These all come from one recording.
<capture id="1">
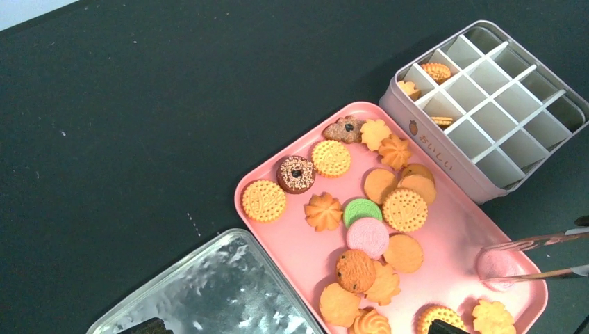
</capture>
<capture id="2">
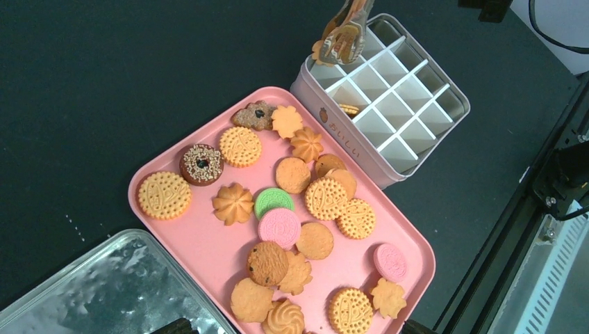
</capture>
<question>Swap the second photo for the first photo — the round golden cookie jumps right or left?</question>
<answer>right</answer>
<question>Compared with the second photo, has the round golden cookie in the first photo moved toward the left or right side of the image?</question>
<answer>right</answer>
